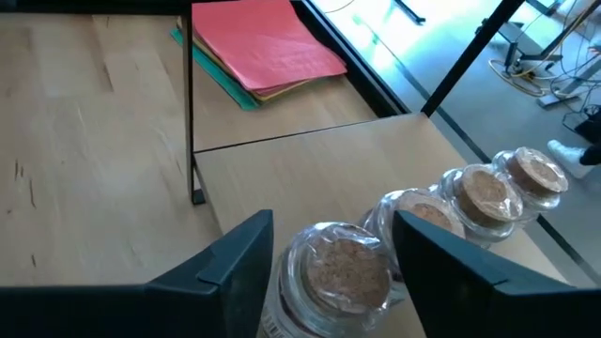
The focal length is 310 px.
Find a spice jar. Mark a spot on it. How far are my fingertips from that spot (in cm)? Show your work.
Where the fingertips would meet: at (335, 222), depth ≈ 10.9 cm
Spice jar: at (537, 176), depth ≈ 15.4 cm
Forward = object depth - fingertip depth = 15.4 - 10.9 = 4.5 cm
Right of the fingertips ≈ 10.8 cm
Down from the fingertips ≈ -1.5 cm
Distance = sqrt(forward^2 + right^2 + down^2) = sqrt(4.5^2 + 10.8^2 + (-1.5)^2) = 11.8 cm
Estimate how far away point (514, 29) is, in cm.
288.1
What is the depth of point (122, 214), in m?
0.187
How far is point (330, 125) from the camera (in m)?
0.291
